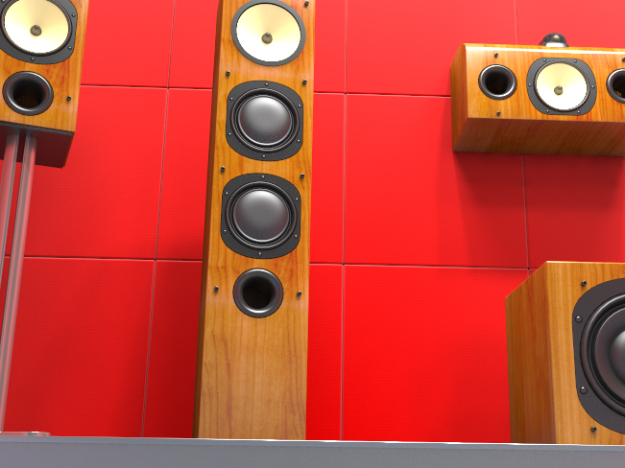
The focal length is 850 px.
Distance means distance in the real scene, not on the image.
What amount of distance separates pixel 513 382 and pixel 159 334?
2.98ft

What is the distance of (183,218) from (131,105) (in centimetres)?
36

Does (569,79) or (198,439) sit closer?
(198,439)

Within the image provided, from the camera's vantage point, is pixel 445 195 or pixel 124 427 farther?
pixel 445 195

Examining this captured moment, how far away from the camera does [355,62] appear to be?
8.01 ft

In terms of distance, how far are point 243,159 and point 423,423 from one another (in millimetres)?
864

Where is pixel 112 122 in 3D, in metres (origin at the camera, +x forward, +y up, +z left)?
(2.38, 0.31, 0.55)

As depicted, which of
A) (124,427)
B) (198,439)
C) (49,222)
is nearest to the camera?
(198,439)

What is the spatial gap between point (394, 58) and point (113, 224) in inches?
36.1

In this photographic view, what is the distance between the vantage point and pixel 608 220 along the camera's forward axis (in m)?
2.32

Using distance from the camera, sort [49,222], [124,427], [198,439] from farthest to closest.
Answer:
[49,222] → [124,427] → [198,439]

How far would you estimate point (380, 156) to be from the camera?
2.36 metres

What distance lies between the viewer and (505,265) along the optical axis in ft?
7.47

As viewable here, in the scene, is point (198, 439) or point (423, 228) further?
point (423, 228)

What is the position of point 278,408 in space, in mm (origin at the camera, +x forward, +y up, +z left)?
(1633, -334, 64)

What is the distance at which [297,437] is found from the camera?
1624 mm

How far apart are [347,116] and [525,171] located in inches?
20.5

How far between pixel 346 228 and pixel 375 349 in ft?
1.10

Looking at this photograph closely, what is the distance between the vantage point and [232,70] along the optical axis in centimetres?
181

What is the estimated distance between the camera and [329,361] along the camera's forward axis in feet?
7.22

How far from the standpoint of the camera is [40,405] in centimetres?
216

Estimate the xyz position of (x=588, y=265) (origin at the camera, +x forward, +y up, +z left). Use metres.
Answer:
(1.65, -0.06, -0.54)

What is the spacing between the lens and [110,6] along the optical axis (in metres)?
2.48
